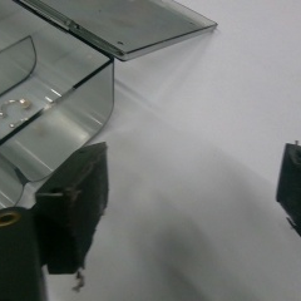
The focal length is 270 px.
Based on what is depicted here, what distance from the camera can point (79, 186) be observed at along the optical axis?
0.07 meters

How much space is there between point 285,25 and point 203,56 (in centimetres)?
9.8

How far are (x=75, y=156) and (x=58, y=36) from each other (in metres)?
0.14

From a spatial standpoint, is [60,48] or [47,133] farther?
[60,48]

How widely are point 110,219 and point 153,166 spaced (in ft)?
0.12

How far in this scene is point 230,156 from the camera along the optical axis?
15.7 centimetres

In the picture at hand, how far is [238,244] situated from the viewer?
131 millimetres

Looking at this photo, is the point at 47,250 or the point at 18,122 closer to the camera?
the point at 47,250

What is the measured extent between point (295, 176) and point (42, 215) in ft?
0.24

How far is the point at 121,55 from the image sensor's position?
5.22 inches

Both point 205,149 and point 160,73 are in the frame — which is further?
point 160,73

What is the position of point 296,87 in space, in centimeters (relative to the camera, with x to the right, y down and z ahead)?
(10.9, -4.7, 19.5)

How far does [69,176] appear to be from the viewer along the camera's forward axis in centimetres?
7.7

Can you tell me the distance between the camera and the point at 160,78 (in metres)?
0.18

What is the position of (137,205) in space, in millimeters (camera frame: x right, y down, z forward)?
(-6, 27, 137)

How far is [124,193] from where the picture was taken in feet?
0.46

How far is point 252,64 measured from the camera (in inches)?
8.00
